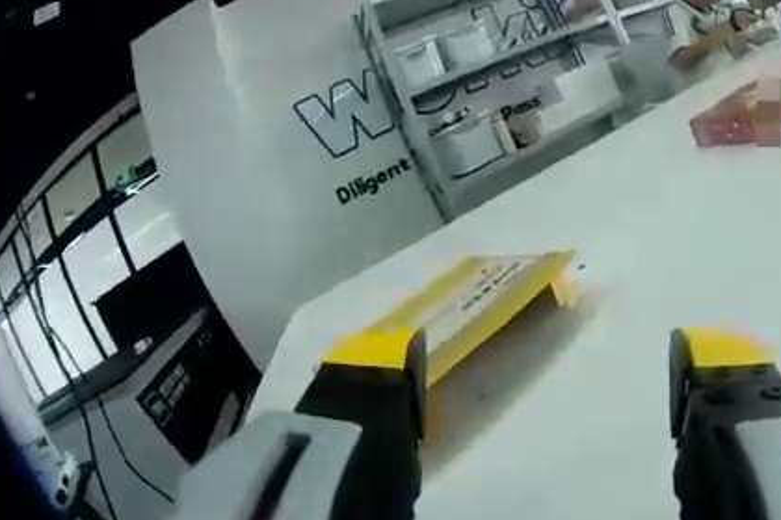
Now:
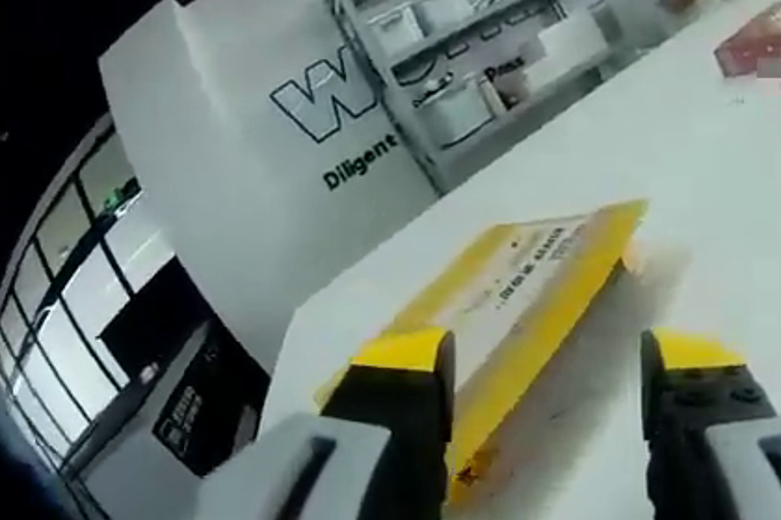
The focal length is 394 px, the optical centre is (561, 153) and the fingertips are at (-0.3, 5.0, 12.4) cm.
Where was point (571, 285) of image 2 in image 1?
[503, 309]
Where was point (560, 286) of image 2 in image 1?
[497, 308]
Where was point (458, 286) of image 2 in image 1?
[433, 300]
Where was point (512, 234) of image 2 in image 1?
[484, 264]
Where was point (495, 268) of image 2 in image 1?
[465, 287]
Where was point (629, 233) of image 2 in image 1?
[559, 271]
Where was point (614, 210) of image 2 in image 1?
[554, 256]
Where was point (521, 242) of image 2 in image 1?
[488, 270]
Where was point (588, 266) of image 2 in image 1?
[520, 296]
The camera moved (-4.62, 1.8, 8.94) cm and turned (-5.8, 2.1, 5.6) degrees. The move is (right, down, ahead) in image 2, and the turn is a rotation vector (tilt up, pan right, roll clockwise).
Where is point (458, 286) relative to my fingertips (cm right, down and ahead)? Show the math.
Match in image 1: (433, 300)
Lens distortion: too large to triangulate
Depth by eye ≈ 32.1 cm
Right of the camera ≈ -9.0 cm
Down from the camera ≈ 11.7 cm
From the fingertips = (right, down, depth) - fingertips = (-9.0, 11.7, 32.1) - (-0.3, 5.0, 12.4) = (-8.7, 6.7, 19.7) cm
Between the fingers? no
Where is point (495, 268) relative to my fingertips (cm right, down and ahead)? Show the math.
Match in image 1: (465, 287)
Lens distortion: too large to triangulate
Depth by eye ≈ 31.3 cm
Right of the camera ≈ -5.5 cm
Down from the camera ≈ 9.5 cm
From the fingertips = (right, down, depth) - fingertips = (-5.5, 9.5, 31.3) - (-0.3, 5.0, 12.4) = (-5.2, 4.5, 18.9) cm
Between the fingers? no
